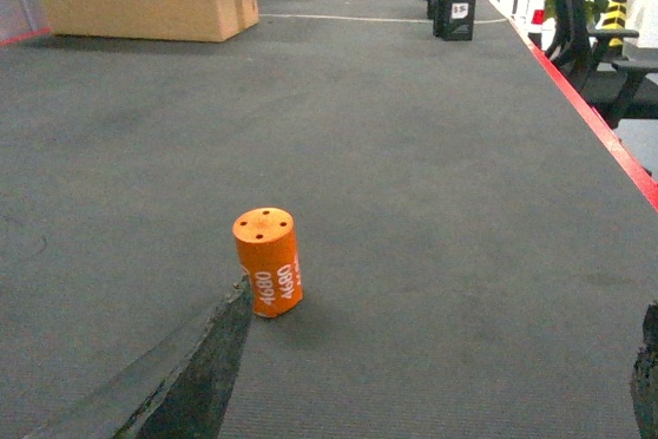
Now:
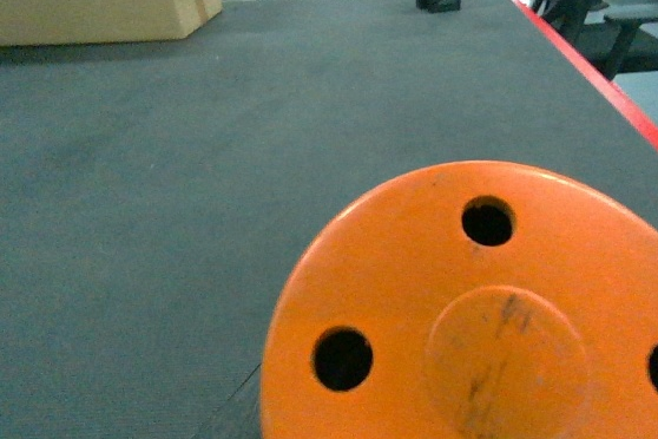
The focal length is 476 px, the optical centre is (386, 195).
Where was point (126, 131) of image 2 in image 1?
[165, 107]
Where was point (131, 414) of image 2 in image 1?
[151, 294]
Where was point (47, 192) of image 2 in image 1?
[95, 145]
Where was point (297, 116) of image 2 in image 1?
[312, 109]
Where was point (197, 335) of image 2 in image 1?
[208, 250]
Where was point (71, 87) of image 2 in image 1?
[120, 71]
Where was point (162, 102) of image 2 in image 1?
[197, 88]
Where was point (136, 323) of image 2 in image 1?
[160, 238]
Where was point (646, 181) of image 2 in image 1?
[601, 182]
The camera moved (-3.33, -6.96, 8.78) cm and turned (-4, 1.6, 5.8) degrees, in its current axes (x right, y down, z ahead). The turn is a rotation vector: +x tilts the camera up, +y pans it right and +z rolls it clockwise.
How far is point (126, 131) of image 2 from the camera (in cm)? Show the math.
Same point in image 1: (165, 107)
Lens distortion: small
Without the rotation = (165, 107) rotated by (4, -1.6, -5.8) degrees = (136, 95)
Disparity in y = 95 - 131 = -36 px
Pixels from centre = 95 - 195 = -100 px
Depth = (focal length * move down - pixels from centre * move ahead) / disparity = (476 * (-6.96) - (-100) * 8.78) / (-36) = (-3312.96 - (-878)) / (-36) = -2434.96 / (-36) = 67.6 cm
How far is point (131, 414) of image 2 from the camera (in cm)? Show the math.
Same point in image 1: (151, 294)
Lens distortion: small
Without the rotation = (151, 294) rotated by (4, -1.6, -5.8) degrees = (147, 285)
Disparity in y = 285 - 414 = -129 px
Pixels from centre = 285 - 195 = 90 px
Depth = (focal length * move down - pixels from centre * move ahead) / disparity = (476 * (-6.96) - 90 * 8.78) / (-129) = (-3312.96 - 790.2) / (-129) = -4103.16 / (-129) = 31.8 cm
